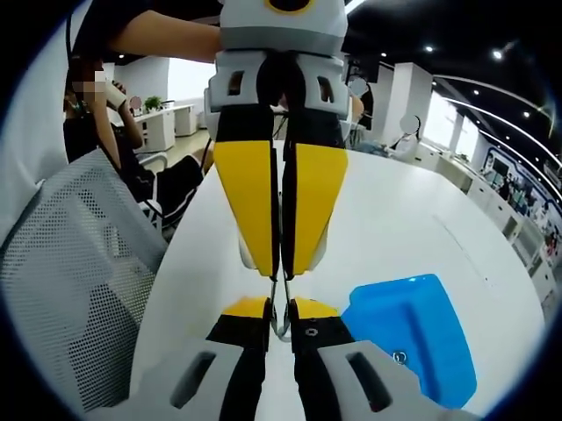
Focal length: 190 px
Range to point 316,340? Use meters. -> 0.063m
Point 401,305 and point 225,158: which of them is farther from the lens? -> point 401,305
Point 329,103 and point 165,106: which of them is farther from the lens? -> point 165,106
Point 309,109 — depth? Use meters. -> 0.074m
Please tell me the depth of point 162,137 as seen from the camera. Use meters. -> 2.599m
